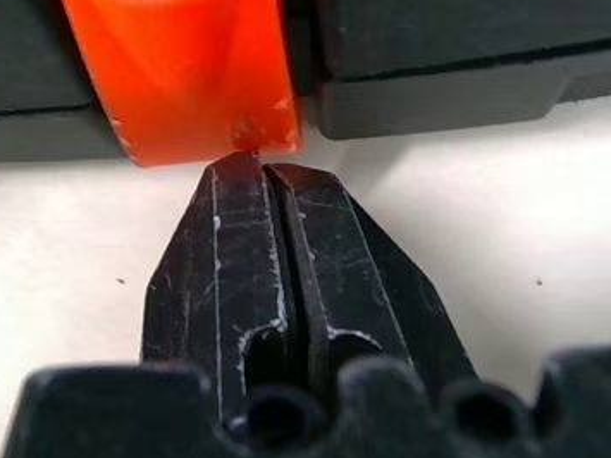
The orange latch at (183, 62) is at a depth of 8.7 centimetres.
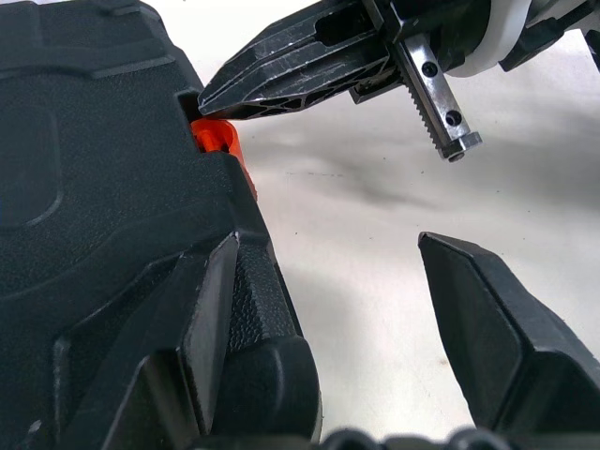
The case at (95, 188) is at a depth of 11.7 centimetres.
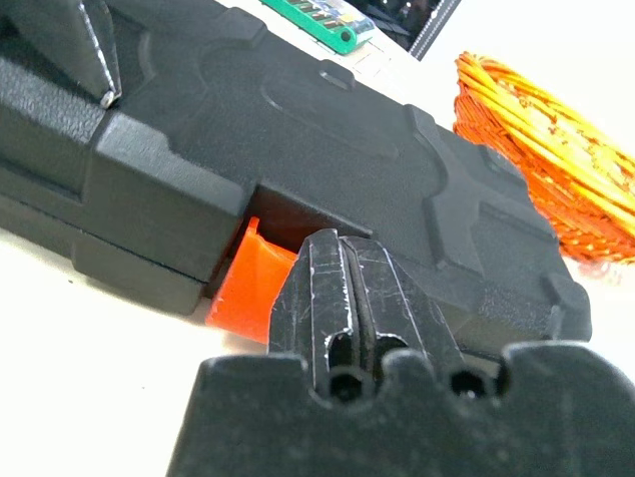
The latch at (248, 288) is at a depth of 10.7 centimetres.
